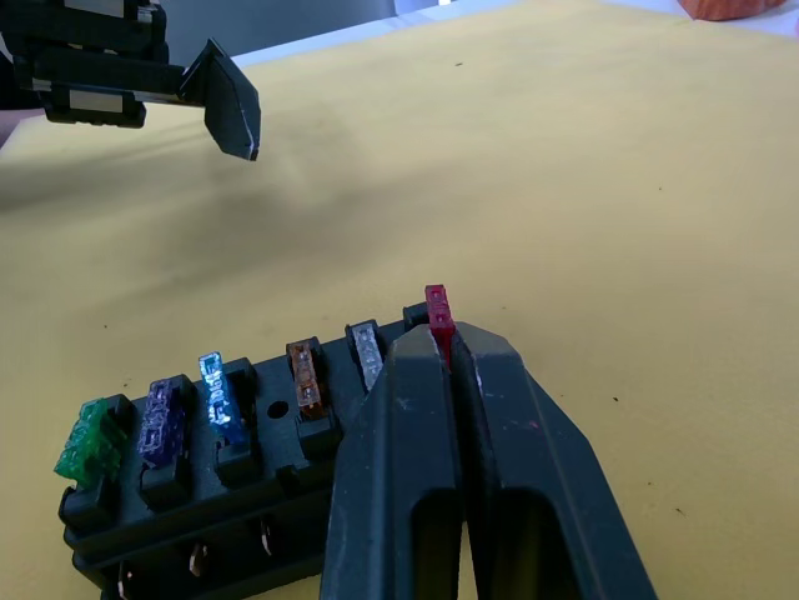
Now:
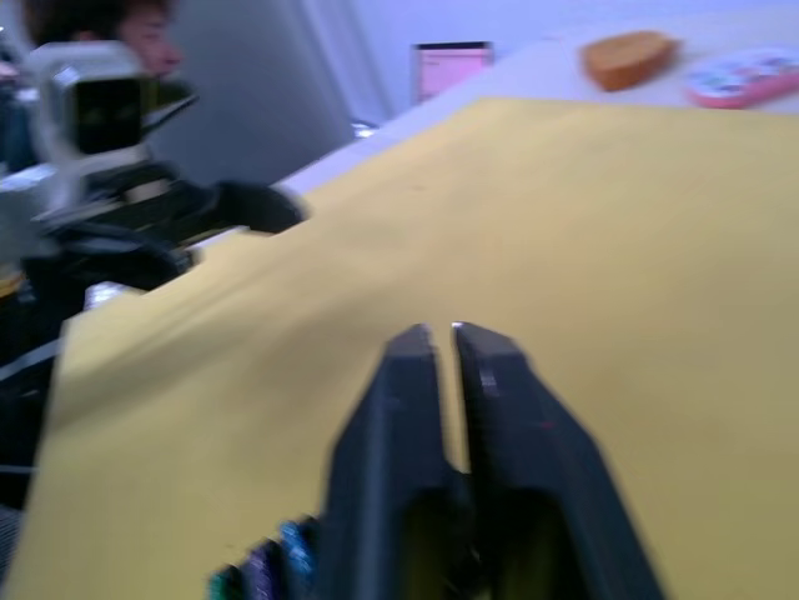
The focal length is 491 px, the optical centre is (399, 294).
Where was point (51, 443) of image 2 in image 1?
out of view
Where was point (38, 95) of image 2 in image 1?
out of view
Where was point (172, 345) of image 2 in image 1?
[111, 180]
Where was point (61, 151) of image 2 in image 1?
out of view
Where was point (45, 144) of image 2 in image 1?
out of view
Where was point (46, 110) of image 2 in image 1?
out of view
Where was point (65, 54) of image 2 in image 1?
out of view
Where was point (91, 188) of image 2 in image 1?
out of view
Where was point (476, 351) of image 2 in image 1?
on the gripper
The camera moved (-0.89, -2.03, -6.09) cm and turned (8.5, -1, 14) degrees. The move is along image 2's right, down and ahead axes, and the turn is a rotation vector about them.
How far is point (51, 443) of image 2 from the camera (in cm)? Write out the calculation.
In image 1: out of view, so can't triangulate
Estimated depth ~ 33.3 cm
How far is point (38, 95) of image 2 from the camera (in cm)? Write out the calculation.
In image 1: out of view, so can't triangulate
Estimated depth ~ 23.8 cm
